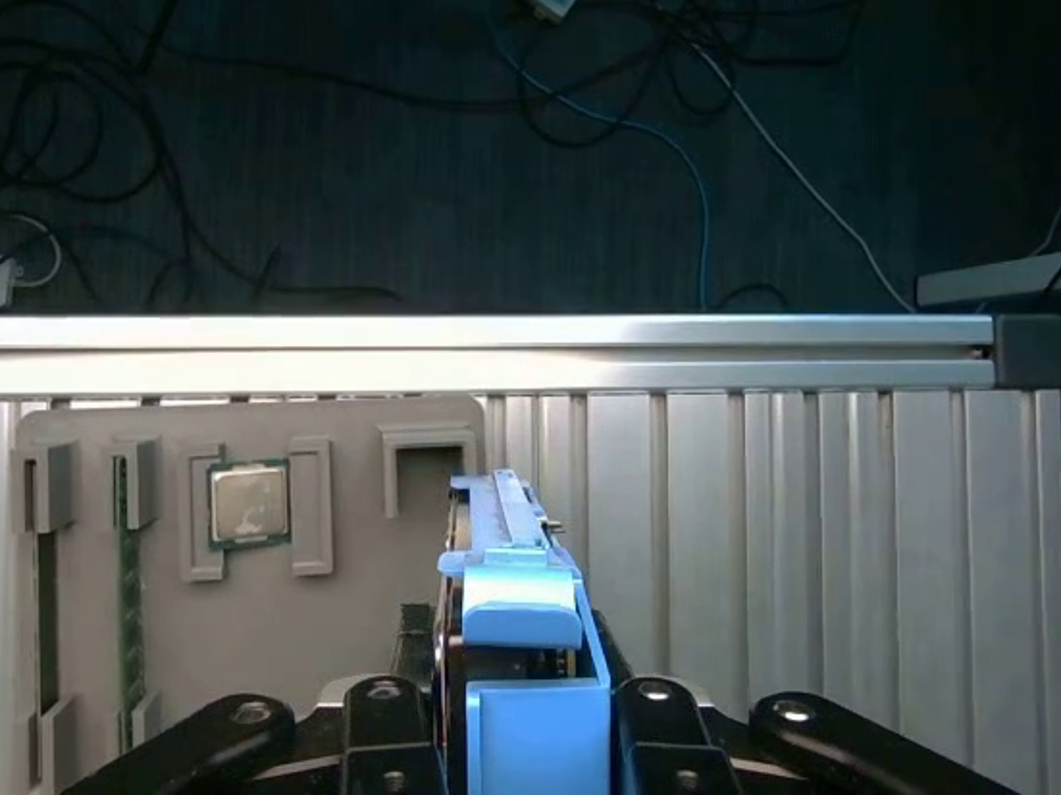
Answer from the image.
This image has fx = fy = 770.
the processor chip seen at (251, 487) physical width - 0.033 meters.
